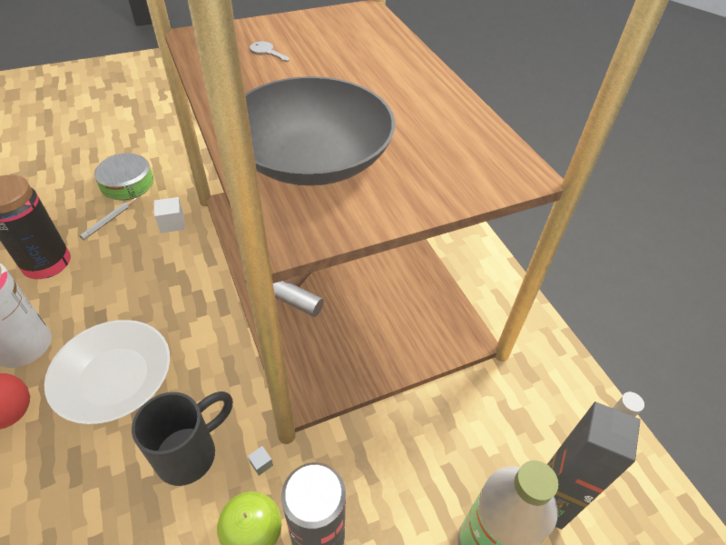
**Question:** How far is the bowl at (317, 129) located from the plate at (107, 371)?
**Answer:** 15.5 inches

**Question:** Distance of the bowl at (317, 129) from the lens?
**Answer:** 20.3 inches

**Question:** How much further from the lens than the can at (315, 505) is the plate at (107, 371)?
**Answer:** 8.6 inches

